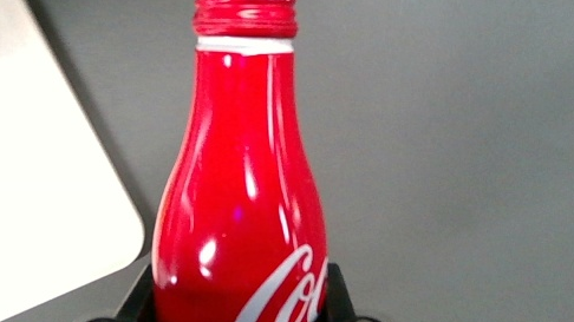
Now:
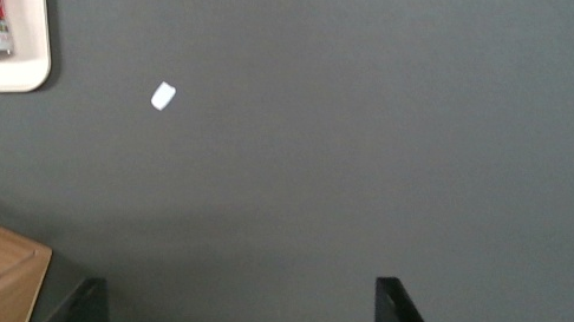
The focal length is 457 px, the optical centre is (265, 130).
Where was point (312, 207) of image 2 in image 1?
[539, 257]
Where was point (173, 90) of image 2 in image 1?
hidden
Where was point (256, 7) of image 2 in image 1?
[376, 43]
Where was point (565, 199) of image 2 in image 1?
out of view
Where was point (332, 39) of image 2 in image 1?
[489, 42]
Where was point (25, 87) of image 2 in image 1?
[122, 263]
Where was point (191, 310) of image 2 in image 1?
out of view
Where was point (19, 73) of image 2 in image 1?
[107, 248]
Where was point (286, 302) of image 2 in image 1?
out of view
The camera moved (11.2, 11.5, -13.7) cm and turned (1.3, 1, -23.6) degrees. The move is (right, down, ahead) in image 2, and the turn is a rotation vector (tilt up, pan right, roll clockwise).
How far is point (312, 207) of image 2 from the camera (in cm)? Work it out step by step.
Match in image 1: (539, 257)
Lens distortion: small
With the camera's turn undone = (539, 257) rotated by (-1.3, -1, 23.6) degrees = (455, 365)
Shift in y = 365 - 207 = 158 px
Pixels from centre = 365 - 130 = 235 px
Depth = (focal length * move down - pixels from centre * move ahead) / shift = (457 * 11.5 - 235 * (-13.7)) / 158 = (5255.5 - (-3219.5)) / 158 = 8475 / 158 = 53.6 cm
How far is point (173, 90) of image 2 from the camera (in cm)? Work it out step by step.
Match in image 1: hidden, so can't triangulate
Depth by eye ~ 52.3 cm
